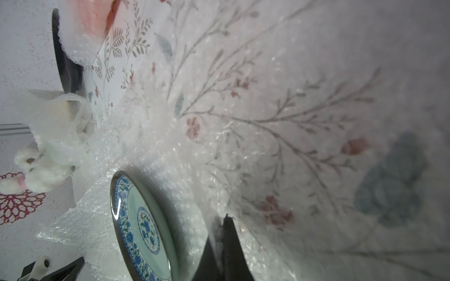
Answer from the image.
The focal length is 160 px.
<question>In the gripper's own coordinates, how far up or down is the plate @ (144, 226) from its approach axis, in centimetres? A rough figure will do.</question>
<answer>down: 8 cm</answer>
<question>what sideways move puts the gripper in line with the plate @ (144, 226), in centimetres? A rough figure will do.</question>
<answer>left: 9 cm</answer>
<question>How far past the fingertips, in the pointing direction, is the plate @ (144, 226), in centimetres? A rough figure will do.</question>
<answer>6 cm</answer>
